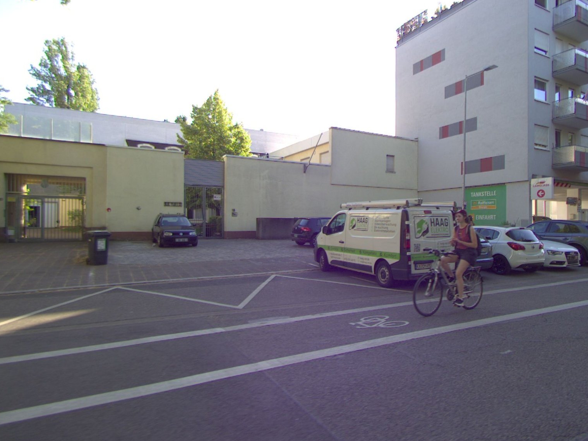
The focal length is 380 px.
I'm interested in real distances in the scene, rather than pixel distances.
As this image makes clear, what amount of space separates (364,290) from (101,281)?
6.75 metres

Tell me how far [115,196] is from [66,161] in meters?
2.76

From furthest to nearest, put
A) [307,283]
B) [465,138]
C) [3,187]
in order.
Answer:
[465,138] → [3,187] → [307,283]

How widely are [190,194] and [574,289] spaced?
3051cm

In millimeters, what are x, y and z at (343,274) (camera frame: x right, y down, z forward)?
(1476, 1513, 11104)

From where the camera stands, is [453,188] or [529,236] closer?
[529,236]

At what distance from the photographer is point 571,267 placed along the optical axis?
39.3ft

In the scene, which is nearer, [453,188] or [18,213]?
[18,213]

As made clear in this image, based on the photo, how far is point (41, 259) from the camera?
13.9 m

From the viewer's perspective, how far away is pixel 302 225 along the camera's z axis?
60.2 feet

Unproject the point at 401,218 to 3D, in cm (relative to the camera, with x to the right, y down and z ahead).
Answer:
(255, -3, 886)

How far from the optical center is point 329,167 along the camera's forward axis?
2669cm

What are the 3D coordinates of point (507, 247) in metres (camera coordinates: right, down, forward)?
(6.53, 0.81, 11.20)

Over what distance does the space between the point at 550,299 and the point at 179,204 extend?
19482 millimetres

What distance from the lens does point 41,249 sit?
1710 cm

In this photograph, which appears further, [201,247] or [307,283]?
[201,247]

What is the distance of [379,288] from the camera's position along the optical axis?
900 centimetres

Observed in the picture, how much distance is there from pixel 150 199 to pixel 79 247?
5.21 meters

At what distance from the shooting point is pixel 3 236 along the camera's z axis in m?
19.3

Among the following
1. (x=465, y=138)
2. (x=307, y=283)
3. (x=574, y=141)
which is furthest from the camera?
(x=465, y=138)

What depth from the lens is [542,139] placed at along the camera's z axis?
22.9 metres

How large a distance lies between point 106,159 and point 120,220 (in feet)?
10.4

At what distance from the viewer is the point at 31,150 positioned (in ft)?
64.3
